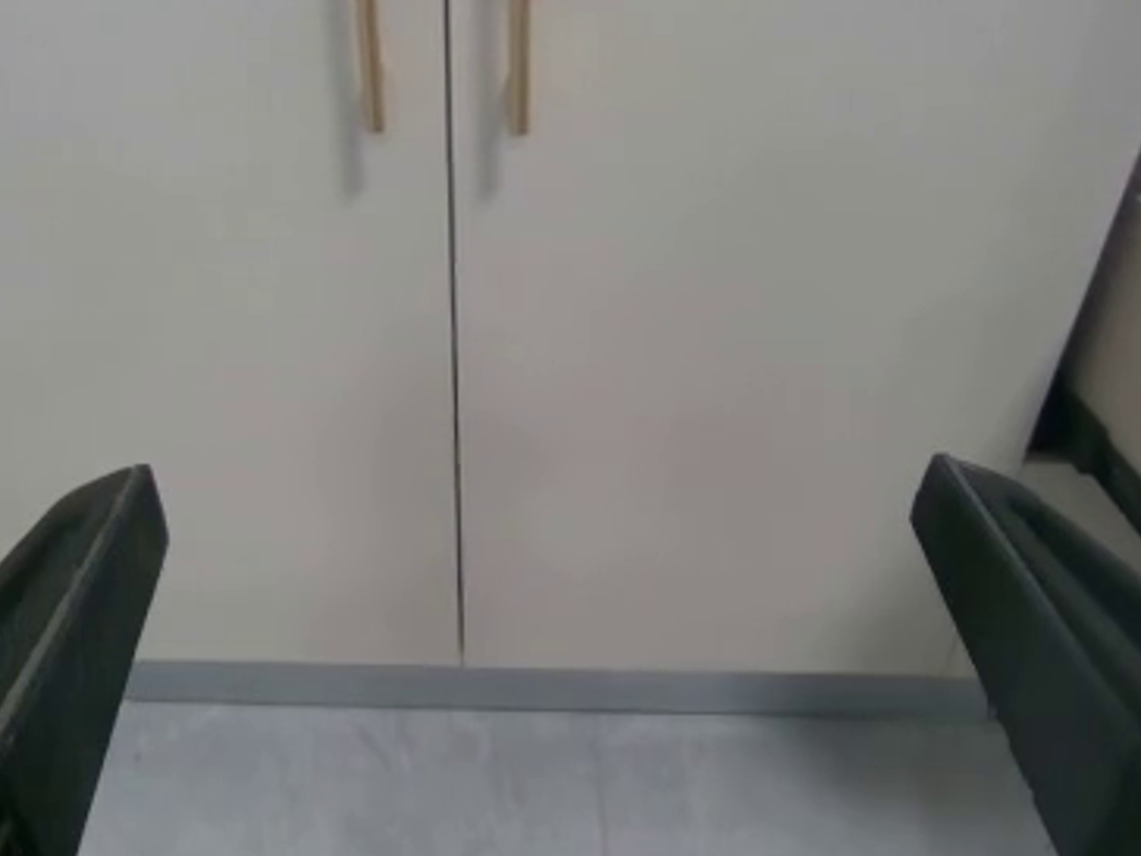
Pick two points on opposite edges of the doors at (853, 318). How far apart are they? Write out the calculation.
True size: about 40.0 cm
Opposite edges: (459, 318), (1073, 318)
Size in the image = 1073 - 459 = 614 px
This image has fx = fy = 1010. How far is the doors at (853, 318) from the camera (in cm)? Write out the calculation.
Distance from the camera = focal length * true size / size in the image = 1010 * 40.0 / 614 = 65.8 cm
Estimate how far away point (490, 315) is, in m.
0.66
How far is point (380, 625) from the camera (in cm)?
85.9
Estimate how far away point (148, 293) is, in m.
0.66
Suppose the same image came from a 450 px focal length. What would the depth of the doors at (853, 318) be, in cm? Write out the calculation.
Distance from the camera = focal length * true size / size in the image = 450 * 40.0 / 614 = 29.3 cm
